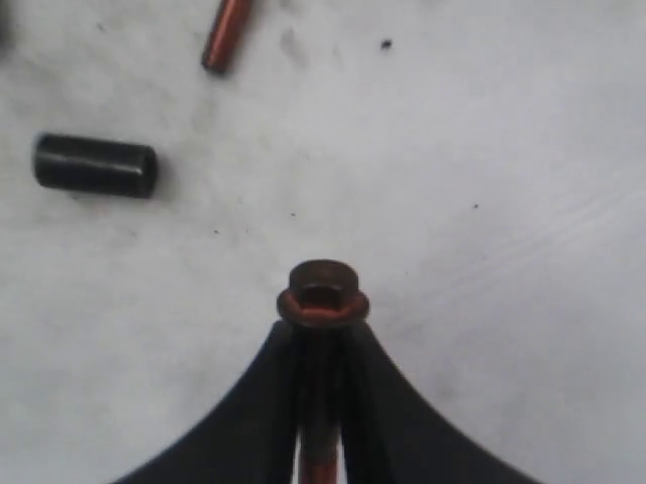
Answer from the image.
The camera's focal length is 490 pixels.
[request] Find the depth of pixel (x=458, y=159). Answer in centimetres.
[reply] 18.7 cm
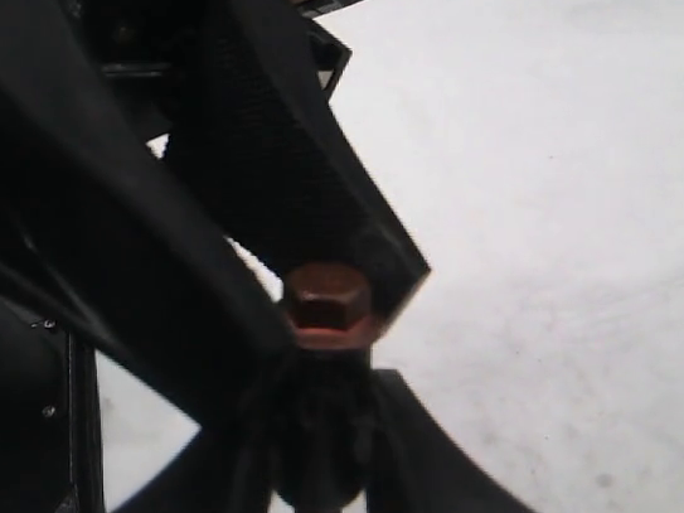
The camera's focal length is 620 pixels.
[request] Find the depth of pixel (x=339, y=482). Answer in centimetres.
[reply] 11.4 cm
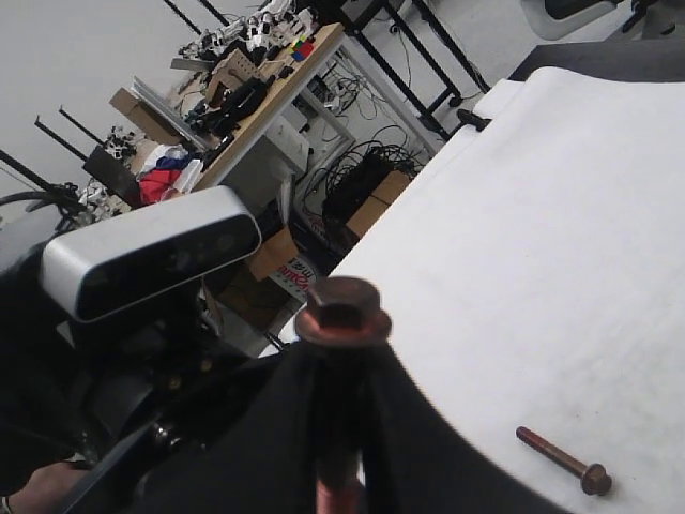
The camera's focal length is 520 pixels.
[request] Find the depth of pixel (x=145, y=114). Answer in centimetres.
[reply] 194.3 cm
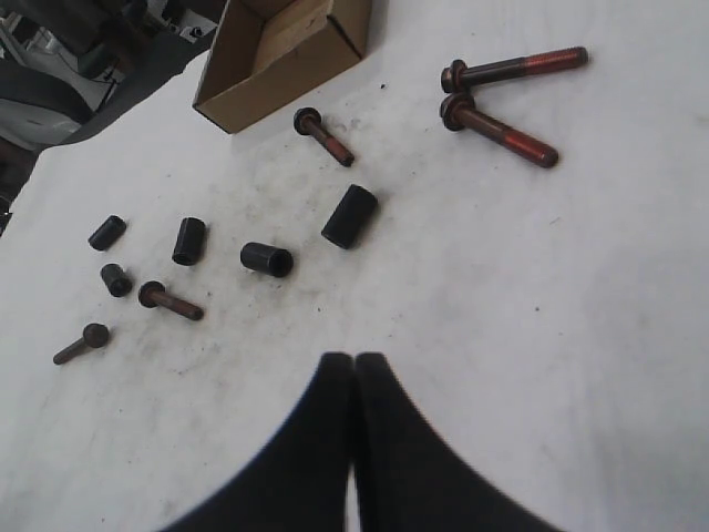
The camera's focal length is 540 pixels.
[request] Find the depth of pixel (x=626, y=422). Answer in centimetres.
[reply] 18.0 cm
